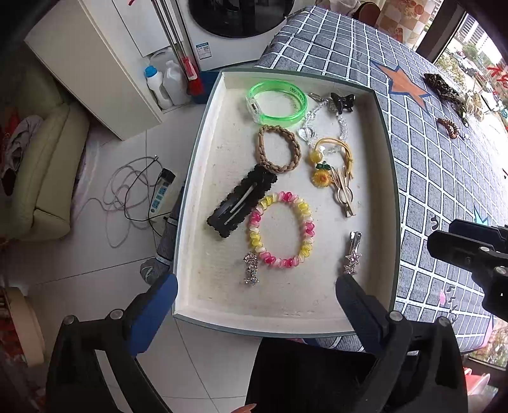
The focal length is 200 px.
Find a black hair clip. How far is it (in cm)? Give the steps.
Pixel: (238, 204)
Edge pixels: (215, 229), (269, 171)
Apparent size = √((269 - 215)² + (229 - 171)²) = 79 px
Real size ≈ 7.9 cm
Depth = focal length · real size / apparent size = 200 · 7.9 / 79 = 20.0 cm
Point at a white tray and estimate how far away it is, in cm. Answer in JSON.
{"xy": [295, 301], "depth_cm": 17.9}
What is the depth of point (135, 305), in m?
0.071
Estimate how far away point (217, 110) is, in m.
0.218
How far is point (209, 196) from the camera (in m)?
0.204
